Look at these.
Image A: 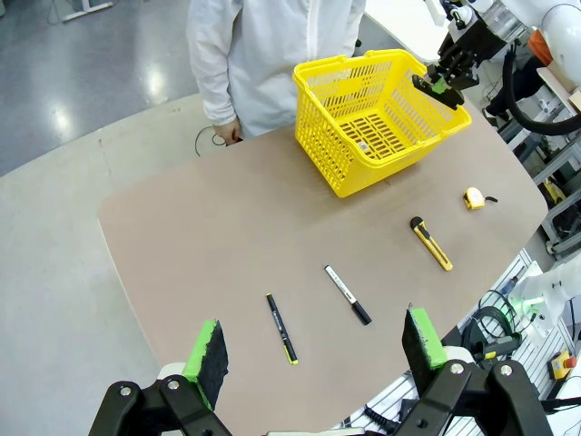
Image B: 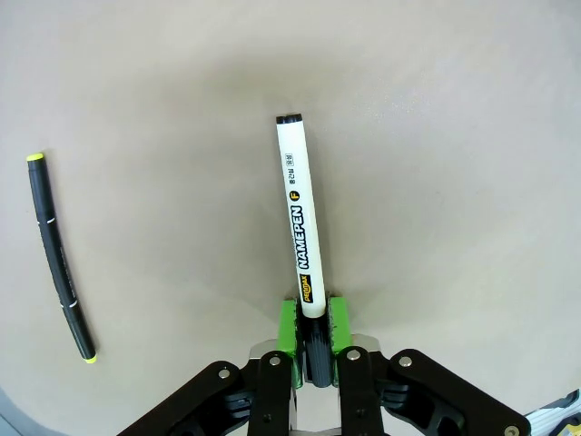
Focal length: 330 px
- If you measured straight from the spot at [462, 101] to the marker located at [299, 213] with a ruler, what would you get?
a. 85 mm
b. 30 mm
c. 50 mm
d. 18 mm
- a. 85 mm
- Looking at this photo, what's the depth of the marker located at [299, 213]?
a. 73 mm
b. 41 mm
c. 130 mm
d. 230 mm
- c. 130 mm
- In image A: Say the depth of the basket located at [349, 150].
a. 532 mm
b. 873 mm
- a. 532 mm
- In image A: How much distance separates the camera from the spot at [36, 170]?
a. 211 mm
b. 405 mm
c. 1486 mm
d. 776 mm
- c. 1486 mm
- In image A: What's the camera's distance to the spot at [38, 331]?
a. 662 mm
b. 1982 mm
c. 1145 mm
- c. 1145 mm
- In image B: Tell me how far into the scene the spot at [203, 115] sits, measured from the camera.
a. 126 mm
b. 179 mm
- a. 126 mm
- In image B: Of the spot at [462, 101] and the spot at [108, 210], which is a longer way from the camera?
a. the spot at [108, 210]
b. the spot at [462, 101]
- a. the spot at [108, 210]
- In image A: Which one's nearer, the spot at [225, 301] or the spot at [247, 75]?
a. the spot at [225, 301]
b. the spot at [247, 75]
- a. the spot at [225, 301]
